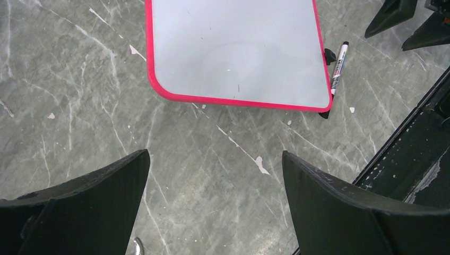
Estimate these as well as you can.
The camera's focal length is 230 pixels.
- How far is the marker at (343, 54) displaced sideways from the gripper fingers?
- Right 8.2 in
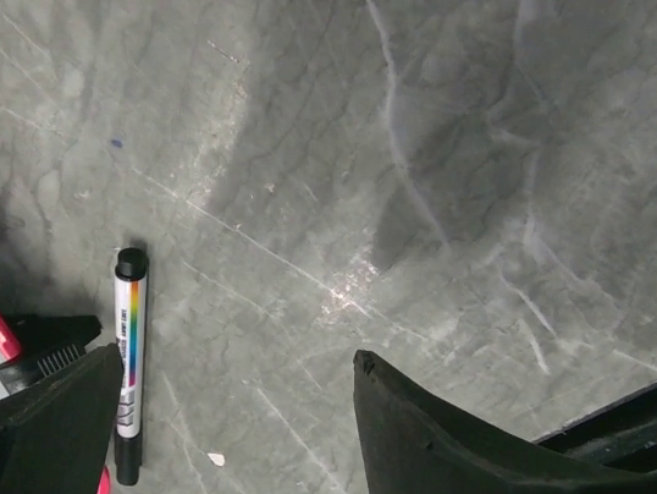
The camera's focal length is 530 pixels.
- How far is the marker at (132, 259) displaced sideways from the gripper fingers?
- Left 1.4 in
